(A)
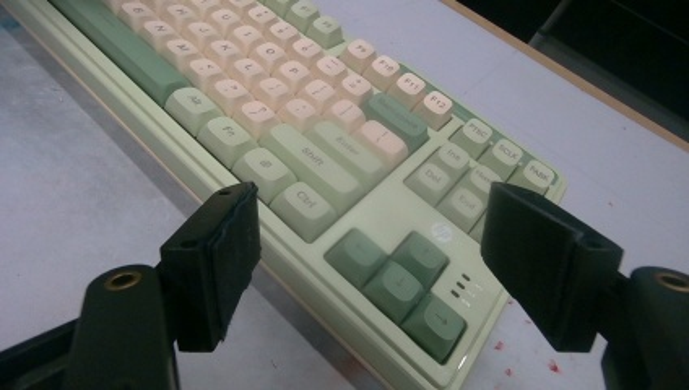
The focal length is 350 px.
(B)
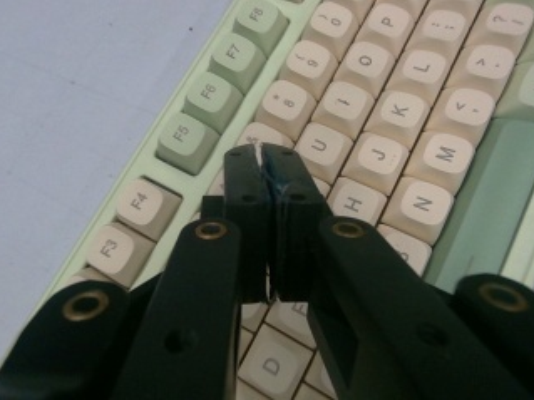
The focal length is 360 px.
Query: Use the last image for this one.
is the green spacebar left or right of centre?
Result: Right.
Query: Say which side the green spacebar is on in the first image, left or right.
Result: Left.
